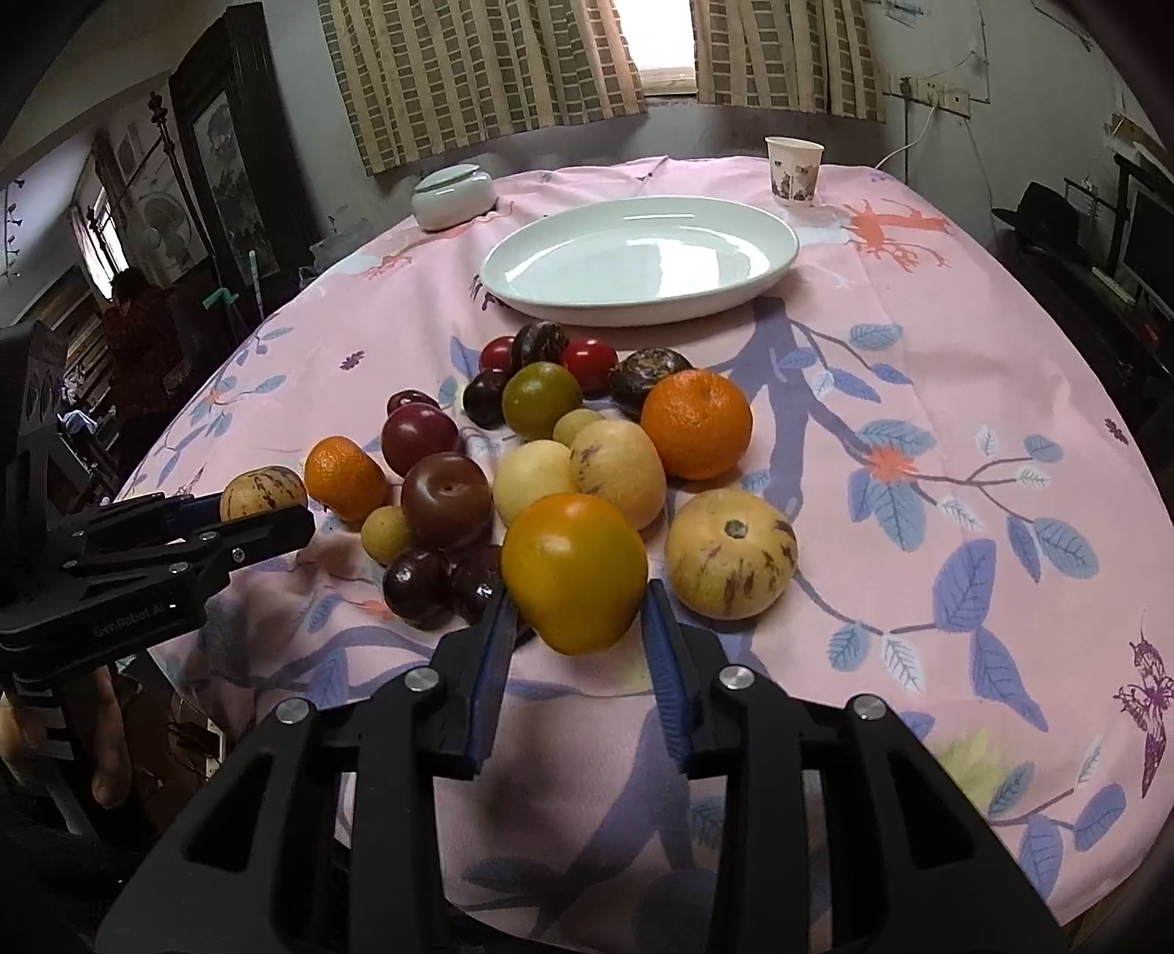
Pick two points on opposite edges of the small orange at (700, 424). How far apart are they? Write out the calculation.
Physical span ≈ 4.4 cm
Opposite edges: (673, 374), (725, 470)
Apparent span = √((725 - 673)² + (470 - 374)²) = 109 px
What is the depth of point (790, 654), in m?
0.13
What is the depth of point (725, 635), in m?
0.14
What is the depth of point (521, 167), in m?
1.11
